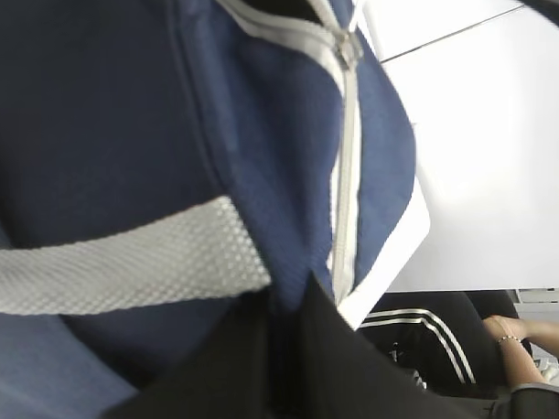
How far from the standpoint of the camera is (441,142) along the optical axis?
2.306 feet

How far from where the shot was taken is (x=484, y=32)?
0.616 m

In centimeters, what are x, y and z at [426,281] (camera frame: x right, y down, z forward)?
(26.0, 12.7, 80.6)

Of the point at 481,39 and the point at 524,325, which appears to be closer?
the point at 481,39

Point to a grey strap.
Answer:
(121, 266)

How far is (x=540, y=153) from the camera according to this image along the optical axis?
2.084 ft

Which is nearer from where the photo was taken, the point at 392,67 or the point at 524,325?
the point at 392,67

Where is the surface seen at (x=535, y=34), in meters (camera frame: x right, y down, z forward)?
(0.333, -0.228, 0.586)

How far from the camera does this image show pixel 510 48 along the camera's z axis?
1.994ft

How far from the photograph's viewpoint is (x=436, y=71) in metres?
0.670

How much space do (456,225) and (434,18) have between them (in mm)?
320

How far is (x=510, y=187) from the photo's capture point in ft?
2.211

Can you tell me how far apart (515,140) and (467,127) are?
66mm

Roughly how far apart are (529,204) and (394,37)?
0.317m

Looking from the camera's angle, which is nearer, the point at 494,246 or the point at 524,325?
the point at 494,246

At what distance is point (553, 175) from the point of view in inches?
25.03

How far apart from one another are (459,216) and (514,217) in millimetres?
78

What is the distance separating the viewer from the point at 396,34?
67.8 centimetres
